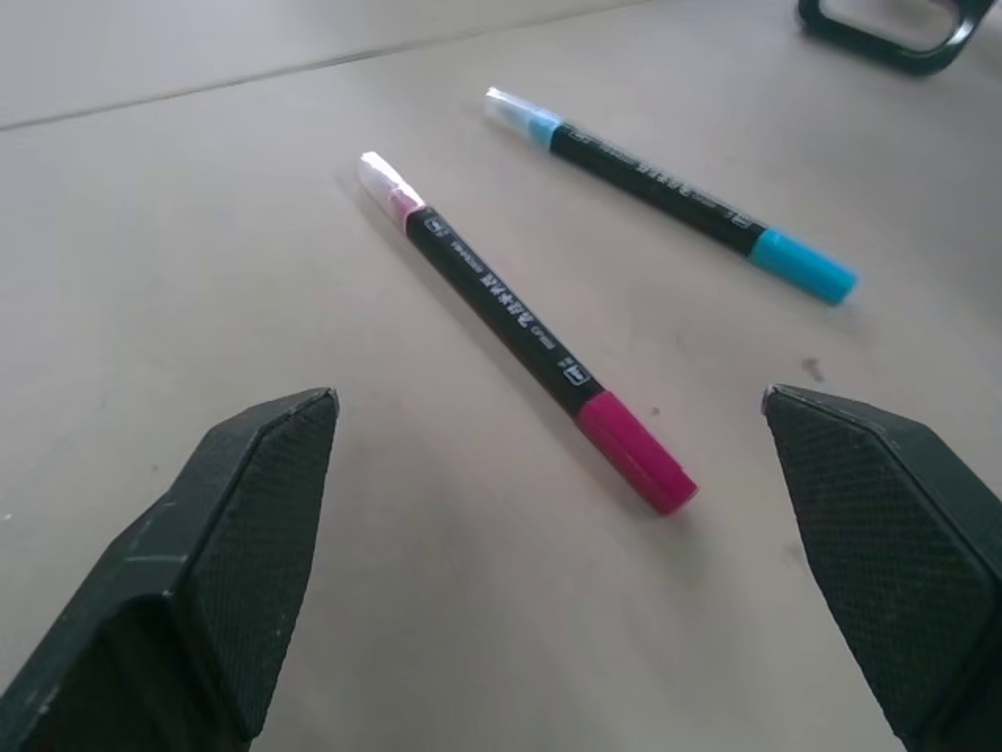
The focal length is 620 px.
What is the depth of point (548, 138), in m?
0.218
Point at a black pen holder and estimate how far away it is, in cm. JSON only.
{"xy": [877, 28], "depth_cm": 30.6}
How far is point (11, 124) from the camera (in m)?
0.198
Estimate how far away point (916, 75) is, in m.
0.297
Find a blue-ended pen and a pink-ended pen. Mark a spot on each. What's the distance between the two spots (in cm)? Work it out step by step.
Blue-ended pen: pixel (674, 195), depth ≈ 20.3 cm
Pink-ended pen: pixel (525, 332), depth ≈ 15.5 cm
Gap across the image ≈ 7.1 cm
Depth gap = 20.3 - 15.5 = 4.8 cm
Distance = √(gap across the image² + depth gap²) = √(7.1² + 4.8²) = 8.6 cm
